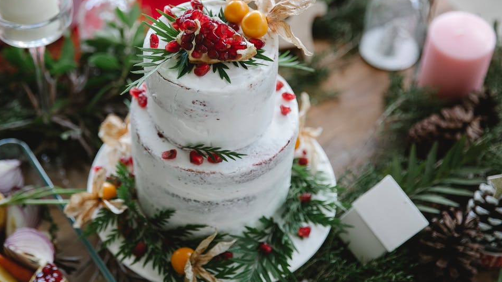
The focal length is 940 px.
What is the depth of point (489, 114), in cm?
95.1
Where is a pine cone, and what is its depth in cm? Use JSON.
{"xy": [455, 124], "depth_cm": 93.5}
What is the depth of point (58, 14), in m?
0.872
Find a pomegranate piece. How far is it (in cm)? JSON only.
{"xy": [209, 39], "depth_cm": 70.9}
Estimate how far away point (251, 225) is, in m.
0.825
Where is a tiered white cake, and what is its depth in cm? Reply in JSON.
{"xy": [215, 127], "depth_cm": 74.4}
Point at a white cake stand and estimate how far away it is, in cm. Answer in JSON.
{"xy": [298, 242], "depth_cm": 83.5}
